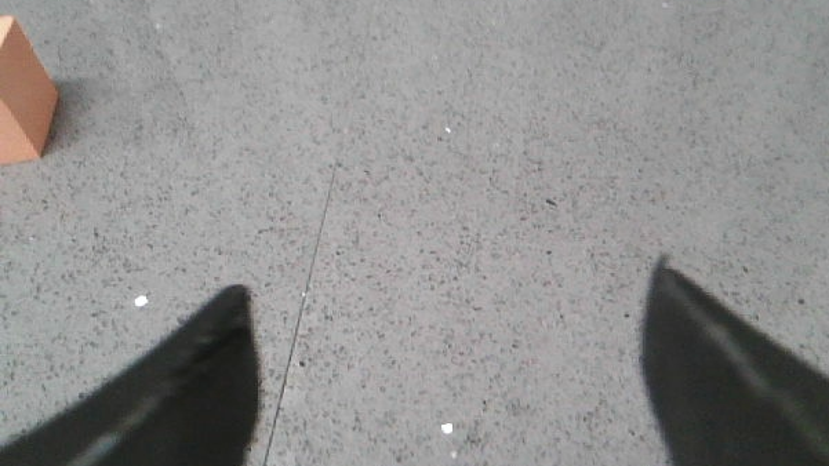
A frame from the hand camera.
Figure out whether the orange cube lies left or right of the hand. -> left
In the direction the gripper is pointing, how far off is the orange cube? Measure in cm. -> 28.7 cm
